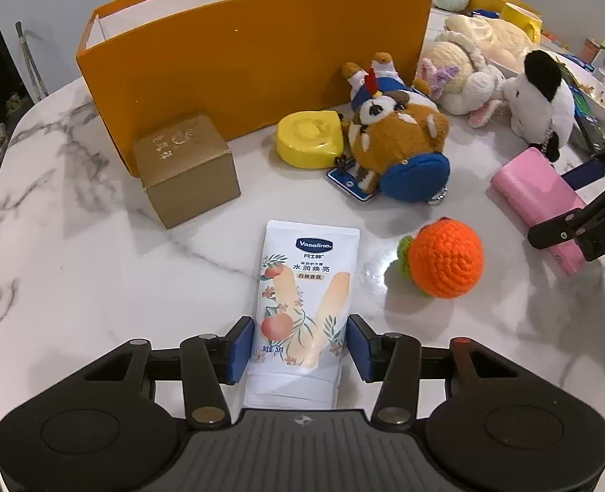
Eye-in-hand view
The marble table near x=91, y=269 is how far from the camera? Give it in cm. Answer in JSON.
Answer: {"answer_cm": 18.7}
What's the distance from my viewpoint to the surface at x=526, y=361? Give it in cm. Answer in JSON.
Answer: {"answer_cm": 15.2}
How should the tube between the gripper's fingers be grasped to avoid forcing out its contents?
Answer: Gently, without squeezing hard.
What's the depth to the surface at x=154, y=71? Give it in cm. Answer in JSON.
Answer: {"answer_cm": 16.6}
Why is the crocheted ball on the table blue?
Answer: It is not blue; it is orange.
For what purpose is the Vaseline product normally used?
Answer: Moisturizing the skin.
